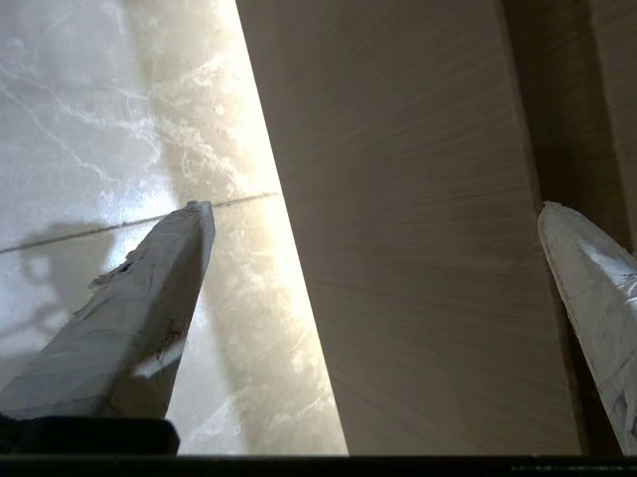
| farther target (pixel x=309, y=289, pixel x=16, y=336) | Pixel x=16, y=336 |
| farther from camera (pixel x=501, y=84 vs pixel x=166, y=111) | Pixel x=166, y=111 |
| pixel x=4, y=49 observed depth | 49 centimeters |
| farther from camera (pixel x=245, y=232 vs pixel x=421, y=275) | Pixel x=245, y=232 |
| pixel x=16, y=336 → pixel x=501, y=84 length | 55 centimeters |
